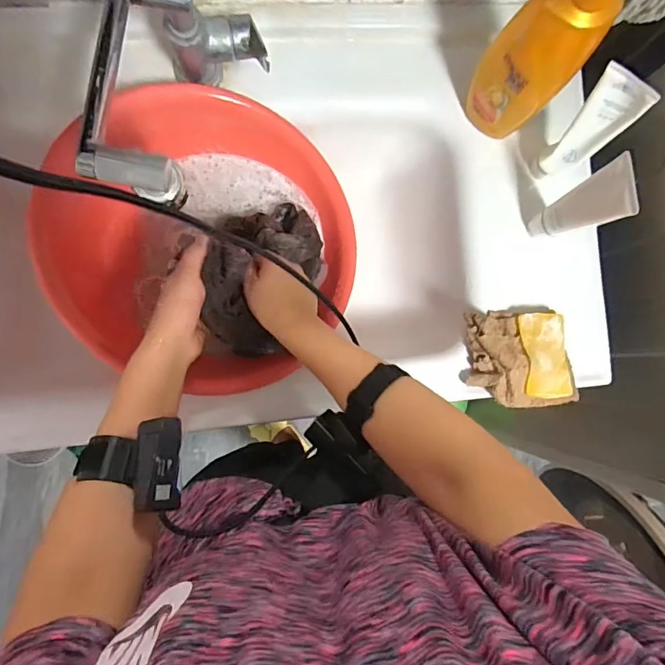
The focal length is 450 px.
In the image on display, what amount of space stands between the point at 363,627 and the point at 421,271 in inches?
19.23

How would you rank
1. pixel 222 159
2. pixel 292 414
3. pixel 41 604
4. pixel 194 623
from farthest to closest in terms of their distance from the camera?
1. pixel 222 159
2. pixel 292 414
3. pixel 41 604
4. pixel 194 623

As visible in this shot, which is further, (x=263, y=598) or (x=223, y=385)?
(x=223, y=385)

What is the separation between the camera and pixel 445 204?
617mm

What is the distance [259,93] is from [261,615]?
57.8 centimetres

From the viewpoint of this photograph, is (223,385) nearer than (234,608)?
No

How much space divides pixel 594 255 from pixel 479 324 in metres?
0.182

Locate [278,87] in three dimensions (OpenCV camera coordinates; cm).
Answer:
(-6.9, -31.4, 59.3)

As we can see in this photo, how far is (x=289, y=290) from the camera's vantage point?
45.5 cm

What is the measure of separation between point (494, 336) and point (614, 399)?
1.075 ft

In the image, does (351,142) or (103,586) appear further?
(351,142)

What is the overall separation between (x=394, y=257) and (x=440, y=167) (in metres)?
0.134

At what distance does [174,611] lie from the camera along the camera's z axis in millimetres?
270

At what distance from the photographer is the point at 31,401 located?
558 mm

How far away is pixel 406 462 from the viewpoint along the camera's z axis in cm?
37.3

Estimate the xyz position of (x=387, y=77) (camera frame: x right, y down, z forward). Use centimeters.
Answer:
(7.0, -32.4, 59.1)

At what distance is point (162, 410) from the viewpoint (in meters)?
0.398

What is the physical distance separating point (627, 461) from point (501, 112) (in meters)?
0.574

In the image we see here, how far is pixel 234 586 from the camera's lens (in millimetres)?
282

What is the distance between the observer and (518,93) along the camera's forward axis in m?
0.511

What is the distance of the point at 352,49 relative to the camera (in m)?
0.584

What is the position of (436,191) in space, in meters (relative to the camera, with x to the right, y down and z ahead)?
(0.142, -0.190, 0.620)

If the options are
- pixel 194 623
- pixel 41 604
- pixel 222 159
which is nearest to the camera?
pixel 194 623
